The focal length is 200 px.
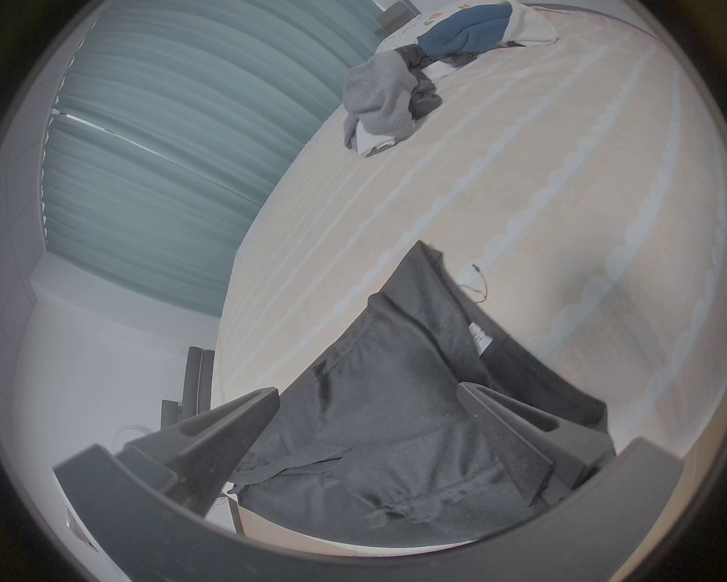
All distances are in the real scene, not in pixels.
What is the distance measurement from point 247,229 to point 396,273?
5.796 feet

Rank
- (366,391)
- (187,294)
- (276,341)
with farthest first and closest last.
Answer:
(187,294) → (276,341) → (366,391)

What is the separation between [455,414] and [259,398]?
4.77 inches

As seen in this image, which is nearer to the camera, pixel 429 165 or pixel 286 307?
pixel 429 165

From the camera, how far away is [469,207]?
0.163 m

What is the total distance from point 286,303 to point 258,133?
1389mm

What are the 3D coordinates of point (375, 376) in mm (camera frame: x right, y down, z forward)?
(11, 78, 173)

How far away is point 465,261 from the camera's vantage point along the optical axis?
0.503 ft

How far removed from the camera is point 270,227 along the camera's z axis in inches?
28.61

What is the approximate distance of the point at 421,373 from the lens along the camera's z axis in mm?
145

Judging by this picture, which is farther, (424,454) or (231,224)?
(231,224)

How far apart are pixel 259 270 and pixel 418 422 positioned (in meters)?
0.636

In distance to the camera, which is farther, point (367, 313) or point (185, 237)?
point (185, 237)

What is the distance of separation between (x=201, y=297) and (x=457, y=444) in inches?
106.77

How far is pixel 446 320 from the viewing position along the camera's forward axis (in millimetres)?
146

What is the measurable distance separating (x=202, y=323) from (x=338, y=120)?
261.7cm

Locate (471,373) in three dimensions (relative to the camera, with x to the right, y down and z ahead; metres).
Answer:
(0.074, 0.055, 0.117)

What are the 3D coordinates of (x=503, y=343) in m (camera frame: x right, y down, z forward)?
(0.096, 0.035, 0.114)

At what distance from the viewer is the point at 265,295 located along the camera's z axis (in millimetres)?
475

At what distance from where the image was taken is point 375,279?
8.58 inches

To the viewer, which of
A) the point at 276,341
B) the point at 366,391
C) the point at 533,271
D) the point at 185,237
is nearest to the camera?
the point at 533,271

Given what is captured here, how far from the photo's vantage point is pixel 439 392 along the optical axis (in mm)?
128

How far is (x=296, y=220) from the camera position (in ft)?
1.618
